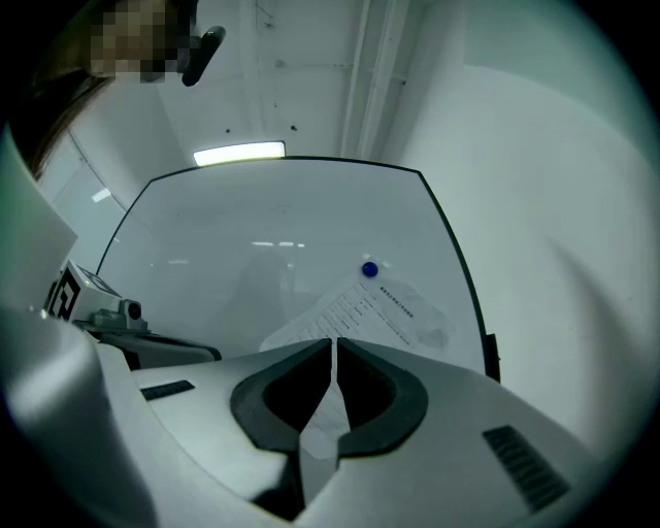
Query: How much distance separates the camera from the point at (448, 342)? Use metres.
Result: 0.227 metres
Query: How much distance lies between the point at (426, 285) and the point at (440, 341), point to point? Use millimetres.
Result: 112 millimetres
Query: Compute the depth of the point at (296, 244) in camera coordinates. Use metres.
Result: 0.310 metres
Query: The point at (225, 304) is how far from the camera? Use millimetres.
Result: 241 millimetres
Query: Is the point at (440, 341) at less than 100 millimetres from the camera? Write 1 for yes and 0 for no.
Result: 0
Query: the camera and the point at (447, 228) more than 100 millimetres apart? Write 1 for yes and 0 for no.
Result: 1
